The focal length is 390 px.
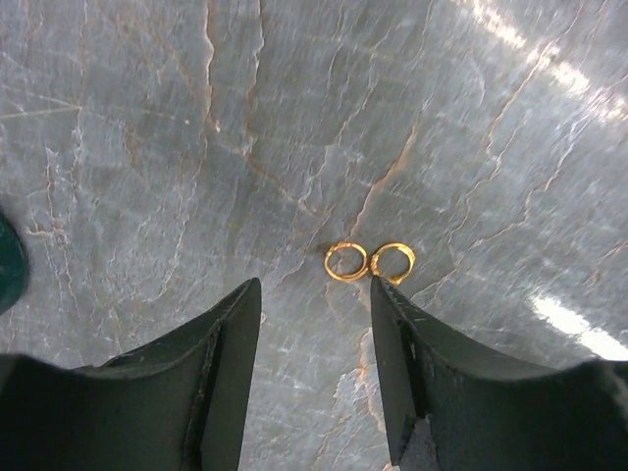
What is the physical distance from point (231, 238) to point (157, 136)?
0.060 m

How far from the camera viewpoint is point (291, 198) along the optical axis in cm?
18.8

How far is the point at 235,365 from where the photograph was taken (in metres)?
0.104

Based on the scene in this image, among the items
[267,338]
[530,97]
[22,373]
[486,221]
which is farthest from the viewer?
[267,338]

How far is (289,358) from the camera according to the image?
22.4 cm

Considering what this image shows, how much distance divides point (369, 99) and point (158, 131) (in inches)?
3.89

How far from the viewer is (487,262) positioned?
19.3 centimetres

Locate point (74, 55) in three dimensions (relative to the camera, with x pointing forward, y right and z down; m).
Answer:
(0.170, -0.110, -0.081)

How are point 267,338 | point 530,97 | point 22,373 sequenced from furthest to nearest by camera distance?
point 267,338 → point 530,97 → point 22,373

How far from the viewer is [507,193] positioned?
179 mm

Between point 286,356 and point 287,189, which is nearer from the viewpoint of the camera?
point 287,189

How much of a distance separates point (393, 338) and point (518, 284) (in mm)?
123

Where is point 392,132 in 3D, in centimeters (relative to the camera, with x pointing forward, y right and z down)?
(17.3, 3.2, -4.7)

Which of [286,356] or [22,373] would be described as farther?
[286,356]

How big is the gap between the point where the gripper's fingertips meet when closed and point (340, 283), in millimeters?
55

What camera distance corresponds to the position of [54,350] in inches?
9.23

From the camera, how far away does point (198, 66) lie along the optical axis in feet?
0.551

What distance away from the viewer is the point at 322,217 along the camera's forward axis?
190 mm

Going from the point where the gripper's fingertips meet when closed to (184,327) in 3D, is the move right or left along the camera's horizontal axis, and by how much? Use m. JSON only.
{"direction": "left", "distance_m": 0.032}

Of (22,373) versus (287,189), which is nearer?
(22,373)

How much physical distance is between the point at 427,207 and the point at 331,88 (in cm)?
7.1

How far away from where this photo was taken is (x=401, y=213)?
186 mm

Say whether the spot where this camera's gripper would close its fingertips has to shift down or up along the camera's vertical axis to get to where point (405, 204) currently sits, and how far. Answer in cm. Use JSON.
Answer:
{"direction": "up", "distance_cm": 3.4}

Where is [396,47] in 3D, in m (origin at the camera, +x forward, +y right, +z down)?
(0.160, 0.032, -0.079)

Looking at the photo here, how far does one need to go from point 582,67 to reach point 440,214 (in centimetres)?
8.3

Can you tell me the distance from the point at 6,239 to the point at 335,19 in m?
0.198

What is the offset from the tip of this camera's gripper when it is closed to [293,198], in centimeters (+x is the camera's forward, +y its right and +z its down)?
(3.8, -1.1, -3.7)
